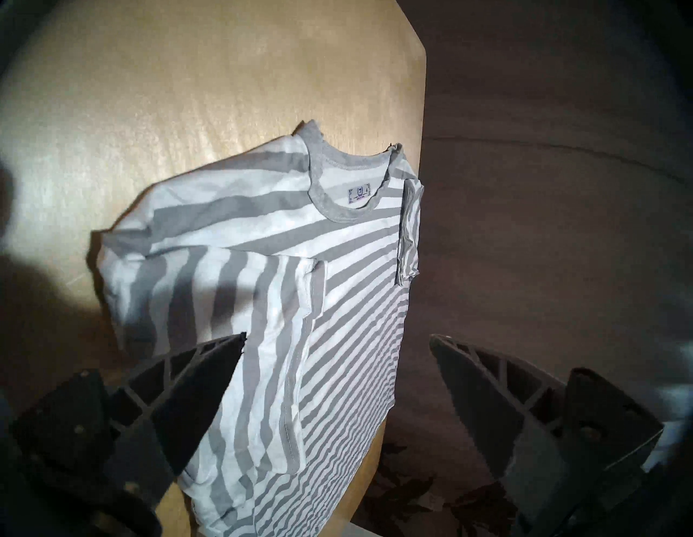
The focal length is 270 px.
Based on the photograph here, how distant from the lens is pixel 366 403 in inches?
19.48

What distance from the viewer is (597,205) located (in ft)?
2.516

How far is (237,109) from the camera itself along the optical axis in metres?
0.134

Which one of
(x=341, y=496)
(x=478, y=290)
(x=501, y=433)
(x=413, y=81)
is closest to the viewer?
(x=501, y=433)

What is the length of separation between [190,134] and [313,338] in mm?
199

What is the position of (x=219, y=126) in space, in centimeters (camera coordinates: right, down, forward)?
(-6.6, -7.4, 12.7)

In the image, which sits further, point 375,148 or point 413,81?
point 413,81

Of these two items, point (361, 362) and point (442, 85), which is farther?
point (442, 85)

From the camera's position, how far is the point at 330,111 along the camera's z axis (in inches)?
8.30

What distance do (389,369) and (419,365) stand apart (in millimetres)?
745

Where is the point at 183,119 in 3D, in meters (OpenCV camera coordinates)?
(-0.076, -0.069, 0.109)

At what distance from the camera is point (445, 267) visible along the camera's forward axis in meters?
1.082

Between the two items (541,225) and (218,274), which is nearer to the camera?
(218,274)

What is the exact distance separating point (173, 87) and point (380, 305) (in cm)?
39.4

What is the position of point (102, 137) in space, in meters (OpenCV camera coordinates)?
(-0.094, -0.050, 0.080)

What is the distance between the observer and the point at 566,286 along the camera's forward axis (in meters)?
0.882

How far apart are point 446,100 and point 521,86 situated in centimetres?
26.5

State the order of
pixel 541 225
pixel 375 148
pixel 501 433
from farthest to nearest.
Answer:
1. pixel 541 225
2. pixel 375 148
3. pixel 501 433

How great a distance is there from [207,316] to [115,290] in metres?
0.059

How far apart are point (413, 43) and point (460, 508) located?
172.9 centimetres

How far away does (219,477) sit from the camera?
145mm

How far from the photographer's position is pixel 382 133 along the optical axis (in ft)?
1.039

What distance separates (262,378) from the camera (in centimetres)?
18.6
